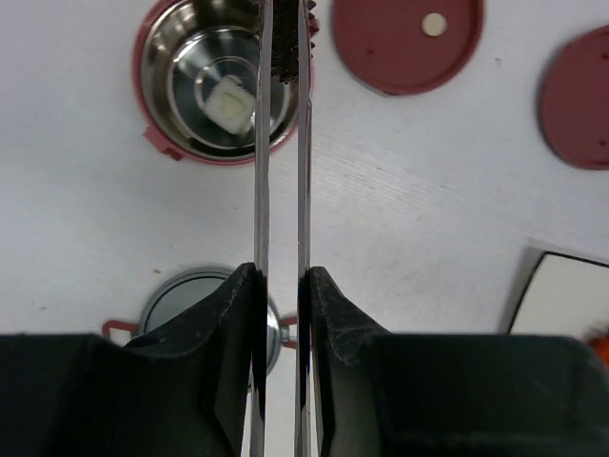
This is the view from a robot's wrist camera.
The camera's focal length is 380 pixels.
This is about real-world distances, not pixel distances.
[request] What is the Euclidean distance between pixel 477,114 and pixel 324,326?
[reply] 37.9 cm
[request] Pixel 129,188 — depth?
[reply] 36.6 cm
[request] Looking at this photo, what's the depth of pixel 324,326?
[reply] 8.6 cm
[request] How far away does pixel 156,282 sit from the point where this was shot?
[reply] 38.0 cm
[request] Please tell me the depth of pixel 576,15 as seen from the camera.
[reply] 38.1 cm
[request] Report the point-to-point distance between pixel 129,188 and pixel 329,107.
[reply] 21.3 cm
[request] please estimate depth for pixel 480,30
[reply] 35.5 cm
